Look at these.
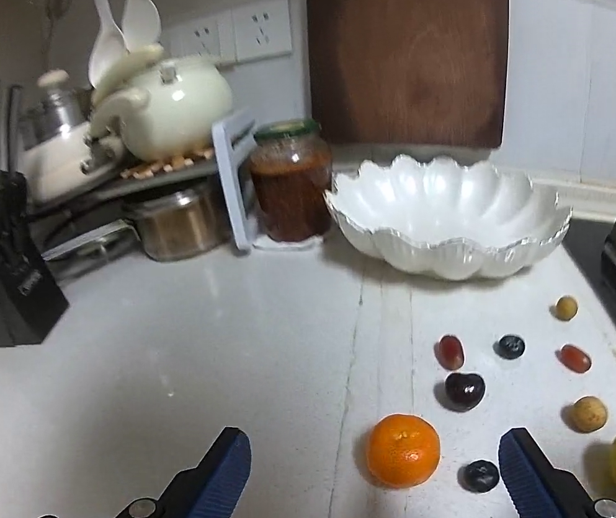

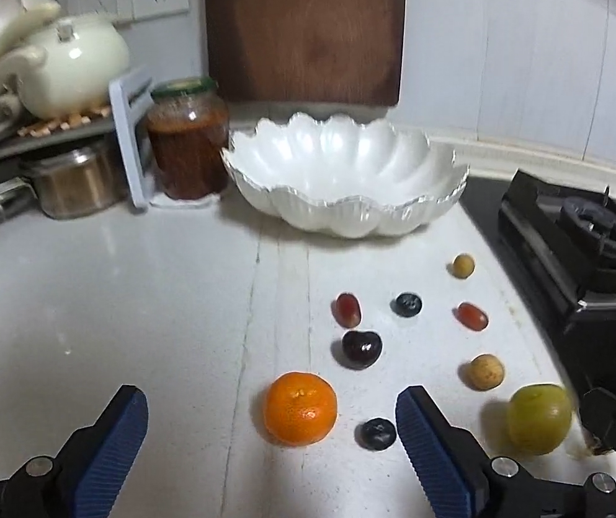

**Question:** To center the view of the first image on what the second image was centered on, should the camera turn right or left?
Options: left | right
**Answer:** right

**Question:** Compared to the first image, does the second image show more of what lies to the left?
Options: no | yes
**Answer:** no

